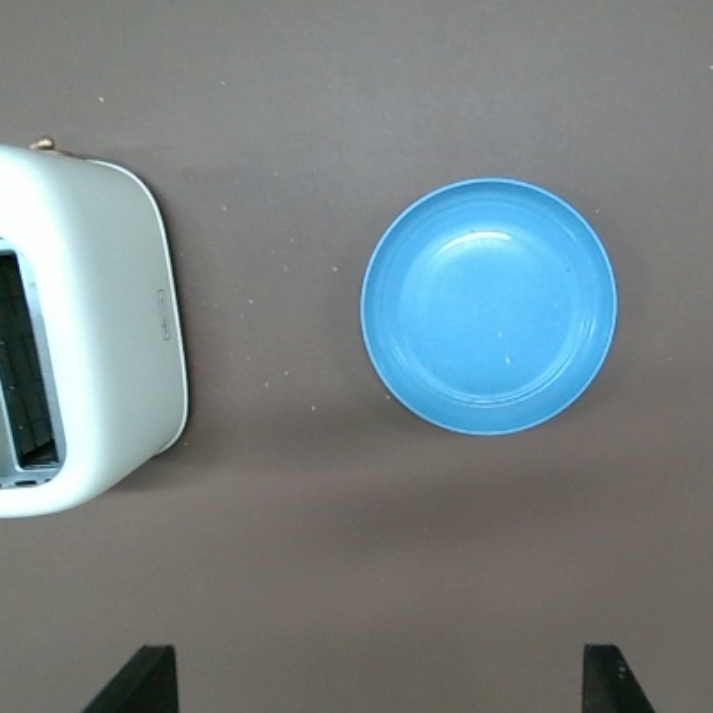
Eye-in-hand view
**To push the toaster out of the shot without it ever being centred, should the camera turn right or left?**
right

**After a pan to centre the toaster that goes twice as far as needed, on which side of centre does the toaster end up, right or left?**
right

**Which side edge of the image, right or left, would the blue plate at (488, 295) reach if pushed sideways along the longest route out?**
left

